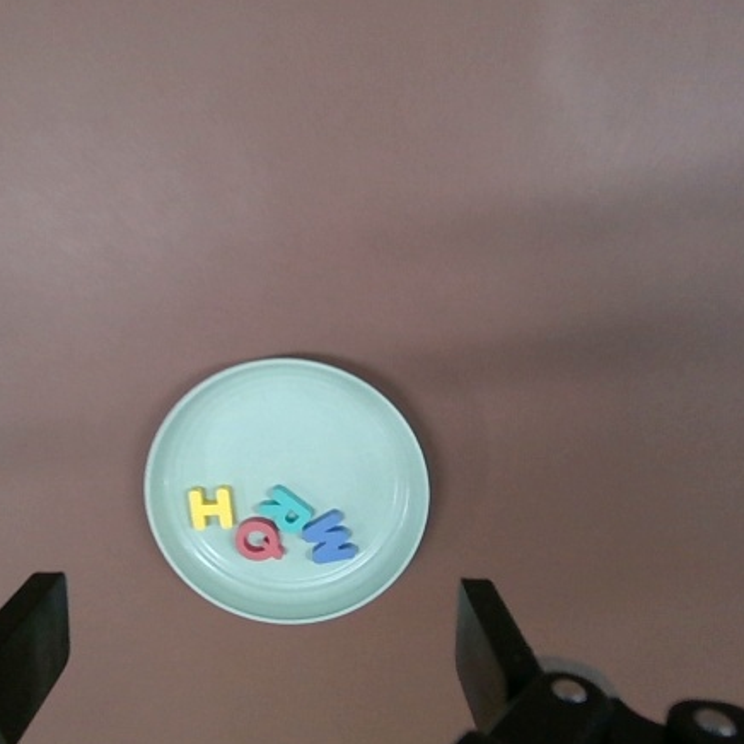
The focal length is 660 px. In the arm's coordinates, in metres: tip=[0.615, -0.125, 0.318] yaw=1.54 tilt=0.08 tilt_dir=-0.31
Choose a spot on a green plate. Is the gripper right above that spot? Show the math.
Green plate: at (297, 424)
Spot straight below the gripper: (301, 378)
Error right in the image ~ -0.003 m
Error up in the image ~ -0.035 m
Image right, in the arm's axes = (cos(yaw), sin(yaw)) = (cos(1.54), sin(1.54)) = (0.031, 1.000)
Image up, in the arm's axes = (-sin(yaw), cos(yaw)) = (-1.000, 0.031)
Move = error right * image right + error up * image up = -0.003 * (0.031, 1.000) + (-0.035) * (-1.000, 0.031) = (0.035, -0.004) m
Goal = tip + move = (0.615, -0.125) + (0.035, -0.004) = (0.650, -0.129) m
Distance to move = sqrt(0.035**2 + (-0.004)**2) = 0.035 m
Lined up (within 0.02 m)? 0.035 >= 0.02, so no
